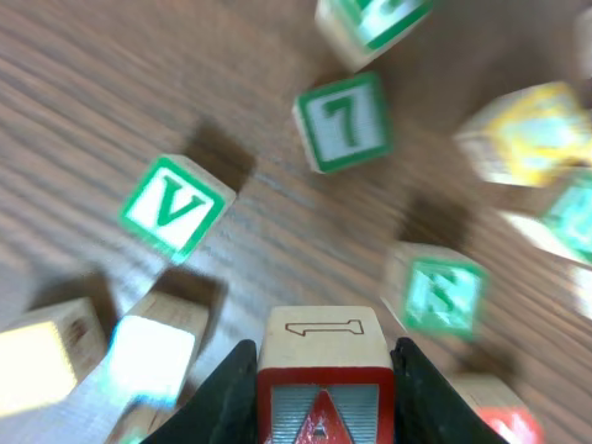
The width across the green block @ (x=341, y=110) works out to 32 millimeters.
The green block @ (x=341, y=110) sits 146 millimeters from the camera.
